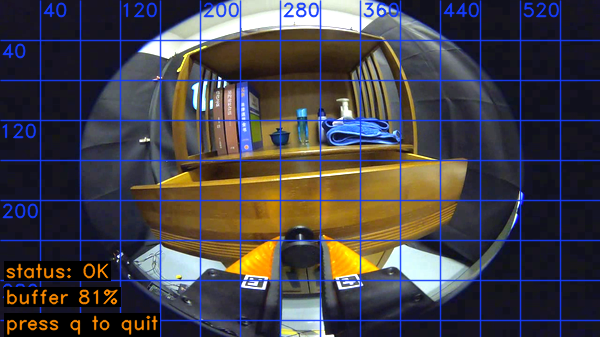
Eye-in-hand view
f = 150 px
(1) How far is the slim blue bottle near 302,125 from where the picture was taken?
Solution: Close to 50.6 cm.
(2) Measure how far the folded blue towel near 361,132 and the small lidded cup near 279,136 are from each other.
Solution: It comes to 28.1 cm.
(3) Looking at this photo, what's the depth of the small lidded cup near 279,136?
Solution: That's 50.0 cm.
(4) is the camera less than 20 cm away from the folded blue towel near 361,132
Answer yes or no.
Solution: No
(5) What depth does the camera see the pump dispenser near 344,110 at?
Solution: Its depth is about 50.0 cm.
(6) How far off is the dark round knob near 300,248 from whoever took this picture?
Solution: It's roughly 10.4 cm from the lens.
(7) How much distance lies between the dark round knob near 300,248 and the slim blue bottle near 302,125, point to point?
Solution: About 47.7 cm, straight-line.
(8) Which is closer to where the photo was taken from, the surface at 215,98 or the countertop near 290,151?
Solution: The closer one is the countertop near 290,151.
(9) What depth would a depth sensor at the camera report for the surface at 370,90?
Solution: Its depth is about 41.4 cm.
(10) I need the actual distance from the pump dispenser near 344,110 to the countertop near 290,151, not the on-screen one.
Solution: My estimate is 35.1 cm.
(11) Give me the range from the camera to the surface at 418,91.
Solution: Its depth is about 57.9 cm.
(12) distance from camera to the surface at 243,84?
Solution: Approximately 38.3 cm.
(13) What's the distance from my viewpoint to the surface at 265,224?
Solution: The surface at 265,224 sits about 13.5 cm away.
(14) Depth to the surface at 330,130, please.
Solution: 34.2 cm, roughly.
